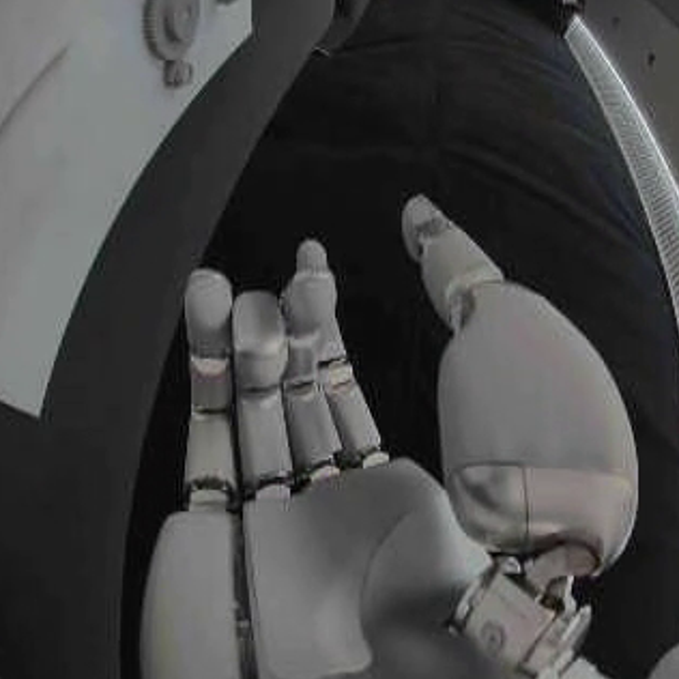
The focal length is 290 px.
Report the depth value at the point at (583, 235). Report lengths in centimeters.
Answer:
~80.7 cm
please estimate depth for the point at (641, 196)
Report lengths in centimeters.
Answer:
~96.4 cm
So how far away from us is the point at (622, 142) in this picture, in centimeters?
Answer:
~106.7 cm
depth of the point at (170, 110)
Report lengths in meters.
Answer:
~0.211 m
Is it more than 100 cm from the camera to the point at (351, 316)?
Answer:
no
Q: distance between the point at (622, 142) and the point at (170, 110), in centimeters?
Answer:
~225.1 cm
